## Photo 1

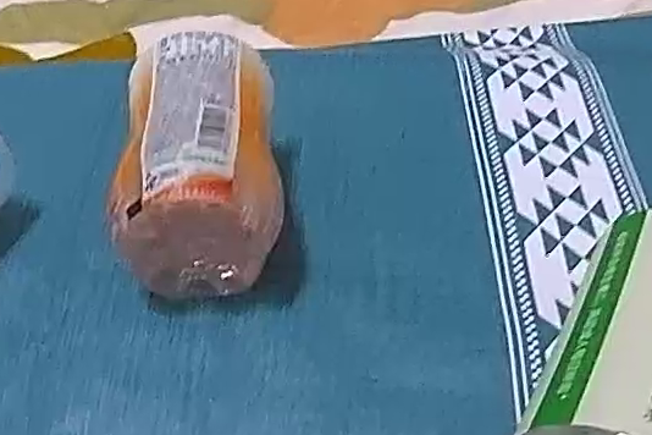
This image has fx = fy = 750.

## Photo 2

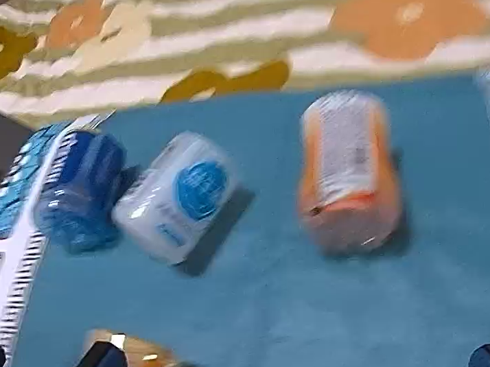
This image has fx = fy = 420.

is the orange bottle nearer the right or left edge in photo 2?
Right.
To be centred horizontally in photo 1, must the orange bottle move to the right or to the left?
Right.
